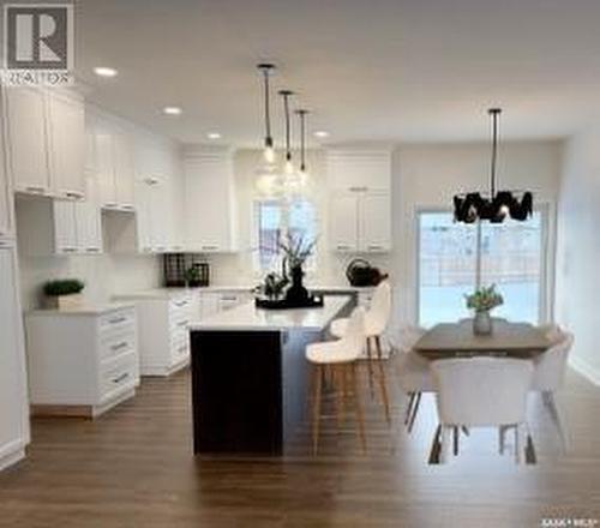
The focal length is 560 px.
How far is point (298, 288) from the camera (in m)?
4.96
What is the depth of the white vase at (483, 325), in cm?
444.9
